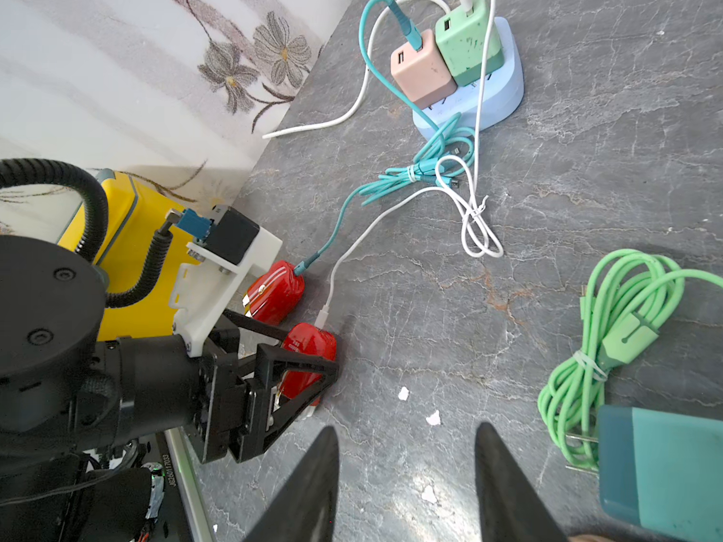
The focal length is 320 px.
Relative to the surface at x=629, y=304, the surface at x=53, y=29 is further back by 30.6 centimetres.
Seen from the camera, the surface at x=645, y=198 lies at a depth of 17.4 centimetres.
Judging by eye, the surface at x=273, y=307 is 34.6 centimetres from the camera.
Looking through the camera, the surface at x=411, y=241 is about 28.6 centimetres away.
In the depth comparison of the surface at x=288, y=387 and the surface at x=543, y=375, the closer one is the surface at x=543, y=375.
Going straight from the surface at x=411, y=241 to the surface at x=645, y=198 covers 16.8 centimetres.
